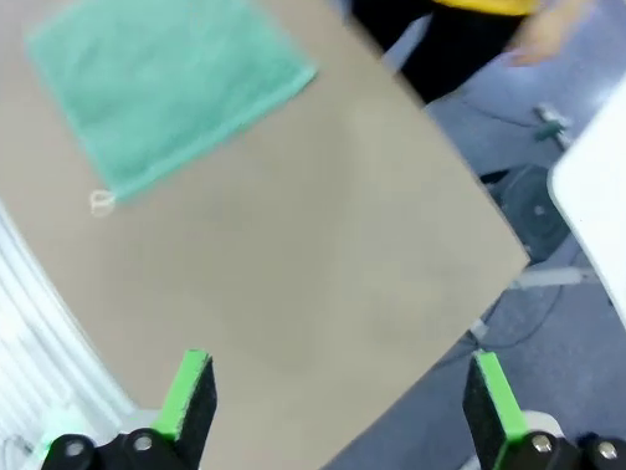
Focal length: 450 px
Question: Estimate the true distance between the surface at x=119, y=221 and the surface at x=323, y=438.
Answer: 15.6in

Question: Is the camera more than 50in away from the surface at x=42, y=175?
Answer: No

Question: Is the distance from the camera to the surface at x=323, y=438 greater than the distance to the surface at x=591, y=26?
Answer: No

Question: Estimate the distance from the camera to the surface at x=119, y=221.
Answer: 21.6in

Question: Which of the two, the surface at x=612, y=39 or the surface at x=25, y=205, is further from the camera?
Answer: The surface at x=612, y=39

